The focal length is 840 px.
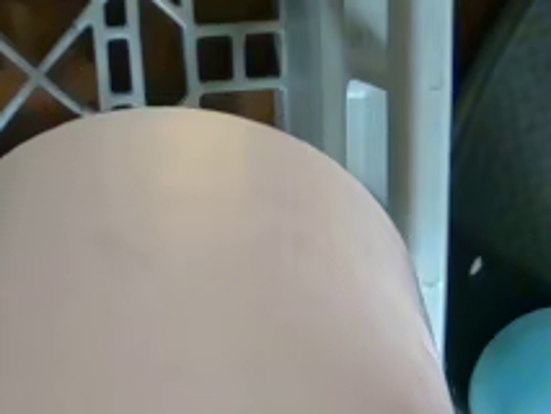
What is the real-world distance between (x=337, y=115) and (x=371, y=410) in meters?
0.141

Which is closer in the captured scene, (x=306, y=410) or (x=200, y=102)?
(x=306, y=410)

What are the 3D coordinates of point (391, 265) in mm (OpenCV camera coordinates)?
(12, 6, 94)

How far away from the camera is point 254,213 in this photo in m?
0.084

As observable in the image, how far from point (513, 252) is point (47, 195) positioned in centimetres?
22.5

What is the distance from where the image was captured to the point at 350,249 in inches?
3.45

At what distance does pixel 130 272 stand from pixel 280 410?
0.062ft

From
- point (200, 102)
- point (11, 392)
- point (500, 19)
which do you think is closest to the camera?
point (11, 392)

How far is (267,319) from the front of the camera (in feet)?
0.237

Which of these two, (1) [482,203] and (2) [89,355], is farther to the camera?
(1) [482,203]

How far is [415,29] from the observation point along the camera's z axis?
0.535 ft

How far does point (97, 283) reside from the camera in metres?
0.073

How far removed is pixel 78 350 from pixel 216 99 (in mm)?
183

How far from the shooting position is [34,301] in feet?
0.239

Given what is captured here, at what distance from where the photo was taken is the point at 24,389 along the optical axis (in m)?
0.064

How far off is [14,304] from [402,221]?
114 millimetres

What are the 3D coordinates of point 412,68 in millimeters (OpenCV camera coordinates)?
(25, -26, 165)

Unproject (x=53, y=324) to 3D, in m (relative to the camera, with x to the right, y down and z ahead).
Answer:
(-0.019, 0.010, 0.070)

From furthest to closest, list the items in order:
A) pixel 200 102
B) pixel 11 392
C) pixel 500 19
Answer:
pixel 500 19 > pixel 200 102 > pixel 11 392

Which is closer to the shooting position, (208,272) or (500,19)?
(208,272)

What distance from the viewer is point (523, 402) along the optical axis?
250 millimetres

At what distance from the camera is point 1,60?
0.235 m
